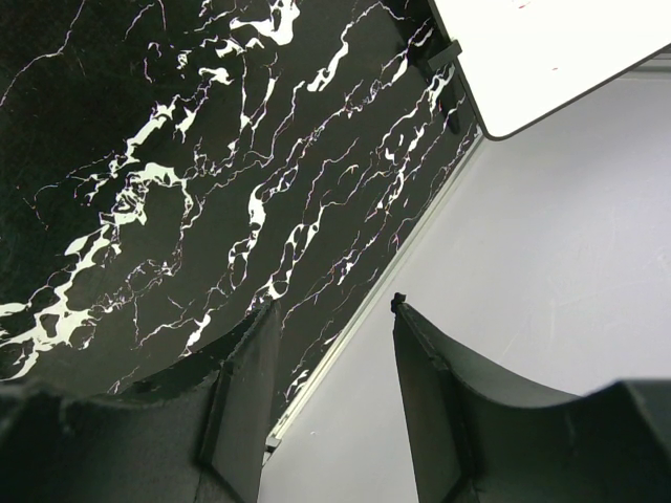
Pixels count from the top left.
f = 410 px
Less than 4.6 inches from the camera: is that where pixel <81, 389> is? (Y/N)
N

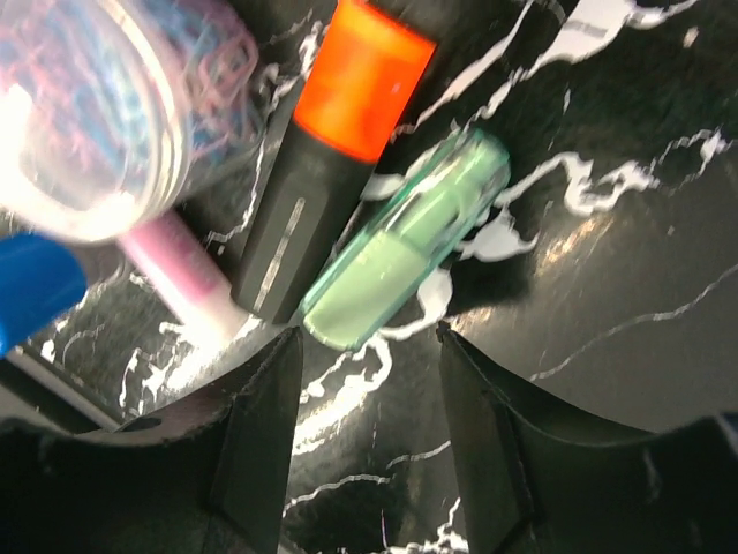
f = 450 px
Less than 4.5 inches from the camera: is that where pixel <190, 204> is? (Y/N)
N

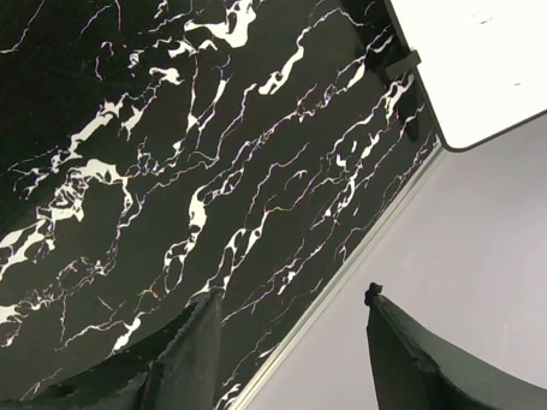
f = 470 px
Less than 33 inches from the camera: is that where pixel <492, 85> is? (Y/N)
Y

